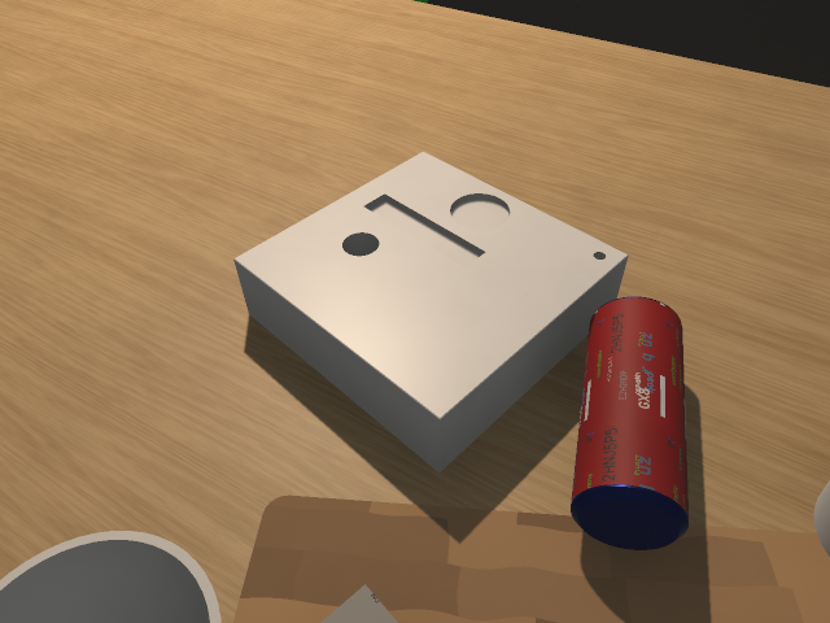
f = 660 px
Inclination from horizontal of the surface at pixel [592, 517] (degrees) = 90
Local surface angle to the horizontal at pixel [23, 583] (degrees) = 72
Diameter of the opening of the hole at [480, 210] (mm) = 40
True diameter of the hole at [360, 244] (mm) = 24
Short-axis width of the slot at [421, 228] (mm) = 20
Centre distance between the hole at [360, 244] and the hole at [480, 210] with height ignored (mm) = 86
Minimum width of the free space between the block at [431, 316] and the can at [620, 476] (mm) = 6
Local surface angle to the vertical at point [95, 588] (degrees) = 27
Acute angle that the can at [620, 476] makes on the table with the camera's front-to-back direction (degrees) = 16
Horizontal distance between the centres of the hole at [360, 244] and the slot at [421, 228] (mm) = 42
